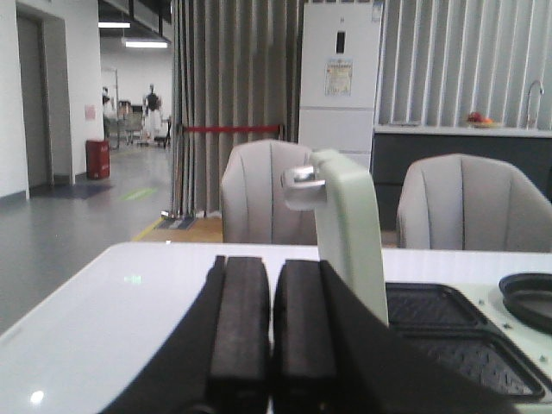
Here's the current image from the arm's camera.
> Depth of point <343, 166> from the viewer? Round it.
15 in
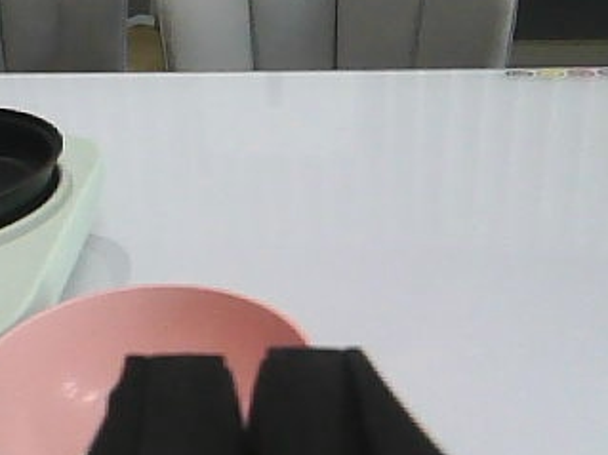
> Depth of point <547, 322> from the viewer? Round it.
20 in
